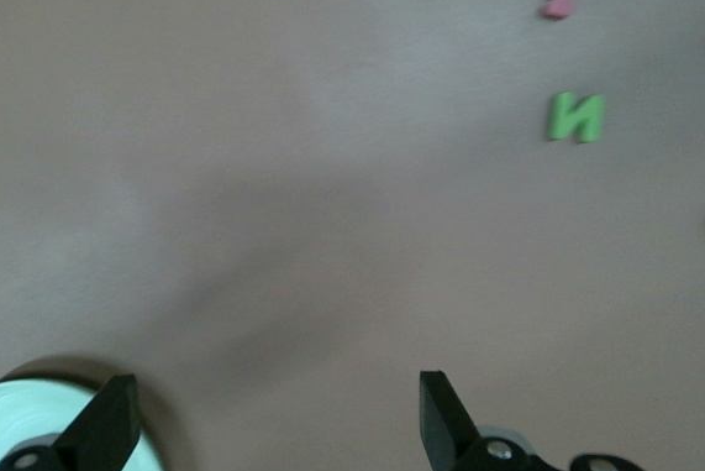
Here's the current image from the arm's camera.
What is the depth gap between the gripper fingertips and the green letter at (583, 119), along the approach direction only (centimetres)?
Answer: 17.0
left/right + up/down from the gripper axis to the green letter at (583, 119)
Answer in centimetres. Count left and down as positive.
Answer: -19.7, -9.9
